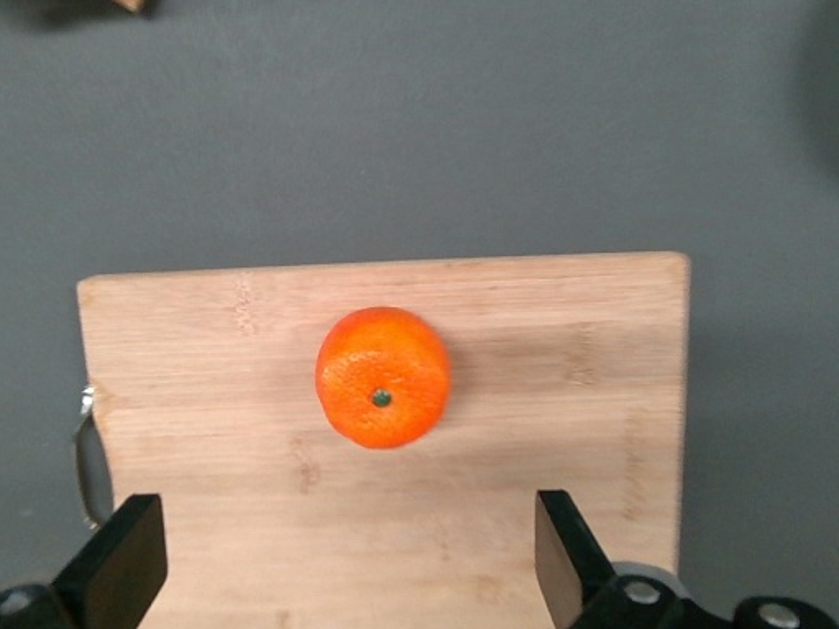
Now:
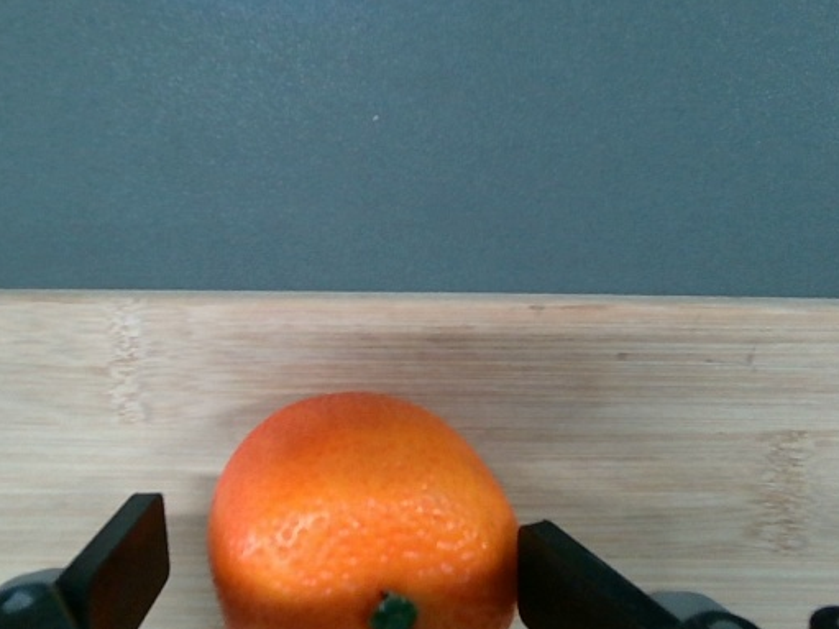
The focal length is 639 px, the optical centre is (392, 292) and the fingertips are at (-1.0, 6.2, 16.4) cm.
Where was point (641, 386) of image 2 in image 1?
[504, 303]
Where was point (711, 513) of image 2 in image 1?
[546, 367]
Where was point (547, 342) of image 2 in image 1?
[454, 283]
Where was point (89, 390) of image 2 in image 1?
[226, 319]
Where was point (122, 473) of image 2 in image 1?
[244, 361]
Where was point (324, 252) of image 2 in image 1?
[340, 242]
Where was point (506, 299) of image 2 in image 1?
[432, 262]
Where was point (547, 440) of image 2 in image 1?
[458, 333]
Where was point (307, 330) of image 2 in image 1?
[333, 283]
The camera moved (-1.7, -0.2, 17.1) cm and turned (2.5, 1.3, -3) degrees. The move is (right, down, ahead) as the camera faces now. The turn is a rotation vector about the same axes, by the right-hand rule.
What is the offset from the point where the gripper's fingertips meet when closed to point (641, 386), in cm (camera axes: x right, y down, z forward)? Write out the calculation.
Match in image 1: (504, 303)
Lens distortion: small
With the camera's turn undone = (504, 303) rotated by (-2.5, -1.3, 3) degrees = (488, 336)
Shift in x = 488 - 641 = -153 px
Pixels from centre = 488 - 392 = 96 px
Depth = (focal length · move right - pixels from centre · move ahead) / shift = (639 · (-1.7) - 96 · 17.1) / (-153) = (-1086.3 - 1641.6) / (-153) = -2727.9 / (-153) = 17.8 cm
Right of the camera = (x - centre x) · depth / focal length = (641 - 392) · 17.8 / 639 = 6.9 cm
Down from the camera = (y - centre y) · depth / focal length = (386 - 292) · 17.8 / 639 = 2.6 cm
Offset = (right, down, depth) - fingertips = (6.9, 2.6, 17.8) - (-1.0, 6.2, 16.4) = (7.9, -3.6, 1.4) cm
Would closing now pinch that exact spot? no
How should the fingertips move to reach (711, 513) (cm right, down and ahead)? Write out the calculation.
Match in image 1: (546, 367)
Lens distortion: small
With the camera's turn undone = (546, 367) rotated by (-2.5, -1.3, 3) degrees = (527, 403)
Shift in x = 527 - 711 = -184 px
Pixels from centre = 527 - 392 = 135 px
Depth = (focal length · move right - pixels from centre · move ahead) / shift = (639 · (-1.7) - 135 · 17.1) / (-184) = (-1086.3 - 2308.5) / (-184) = -3394.8 / (-184) = 18.4 cm
Right of the camera ≈ 9.3 cm
Down from the camera ≈ 6.5 cm
Offset = (right, down, depth) - fingertips = (9.3, 6.5, 18.4) - (-1.0, 6.2, 16.4) = (10.3, 0.3, 2.0) cm
Would closing now pinch that exact spot? no
